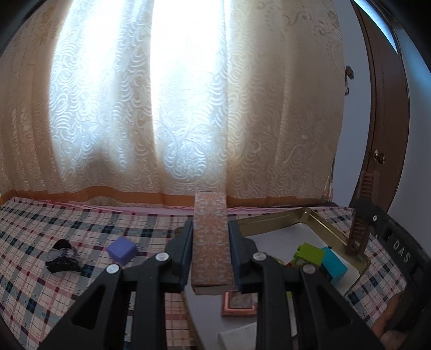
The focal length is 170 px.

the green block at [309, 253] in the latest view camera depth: 7 inches
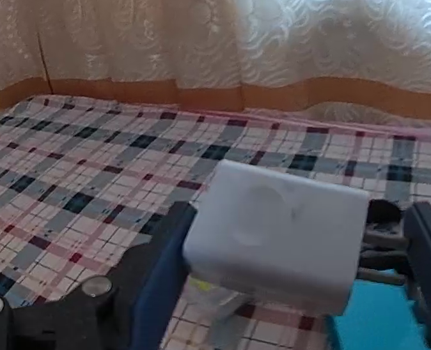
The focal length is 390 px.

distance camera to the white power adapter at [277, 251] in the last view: 4 inches
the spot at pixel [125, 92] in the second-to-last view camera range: 9 inches
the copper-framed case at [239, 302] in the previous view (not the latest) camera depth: 6 inches
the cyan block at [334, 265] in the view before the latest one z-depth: 7 inches
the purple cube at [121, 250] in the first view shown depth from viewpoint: 8 inches
